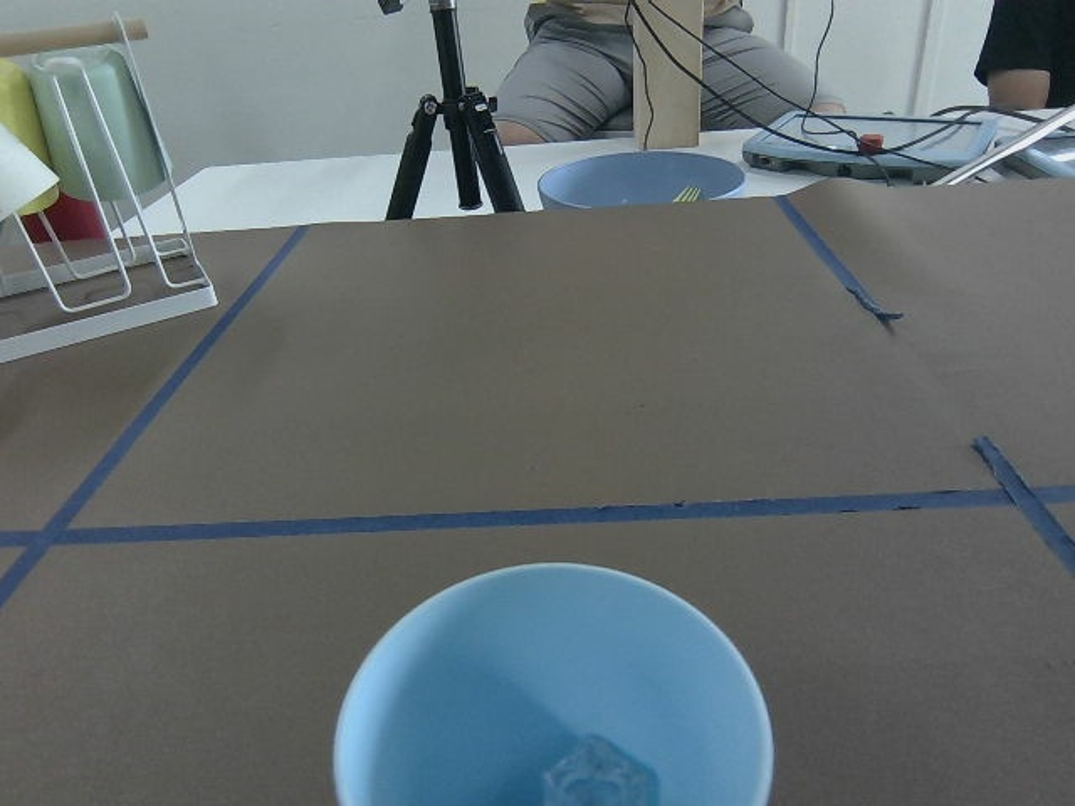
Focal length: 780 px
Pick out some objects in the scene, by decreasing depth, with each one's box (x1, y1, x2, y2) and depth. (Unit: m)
wooden block: [632, 0, 704, 149]; 1.127 m
blue bowl: [538, 151, 746, 210]; 0.818 m
black tripod: [386, 0, 524, 220]; 0.673 m
white dish rack: [0, 15, 217, 363]; 0.566 m
yellow cup: [0, 59, 59, 215]; 0.484 m

